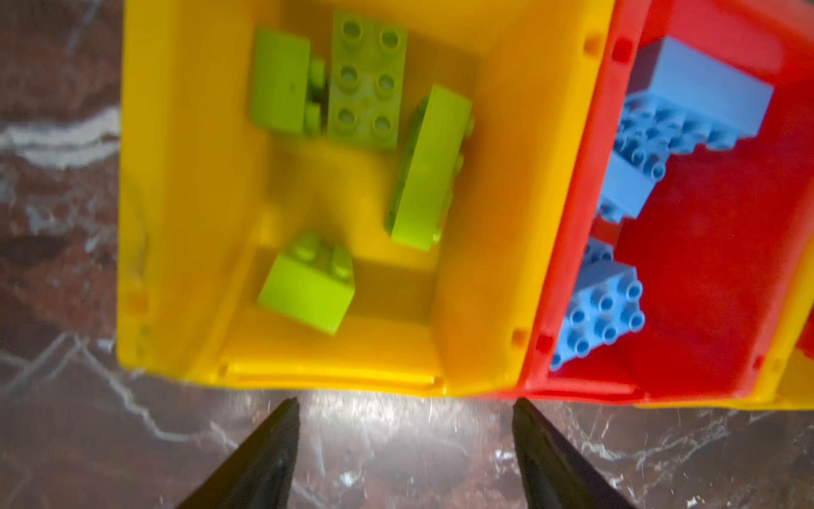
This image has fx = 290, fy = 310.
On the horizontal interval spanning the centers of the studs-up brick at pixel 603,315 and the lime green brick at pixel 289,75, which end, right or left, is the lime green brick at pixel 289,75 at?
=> left
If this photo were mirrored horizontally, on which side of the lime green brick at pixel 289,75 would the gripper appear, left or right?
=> left
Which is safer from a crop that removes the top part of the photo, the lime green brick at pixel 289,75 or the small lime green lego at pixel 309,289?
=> the small lime green lego
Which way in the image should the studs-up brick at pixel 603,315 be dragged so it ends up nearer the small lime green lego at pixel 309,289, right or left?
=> left
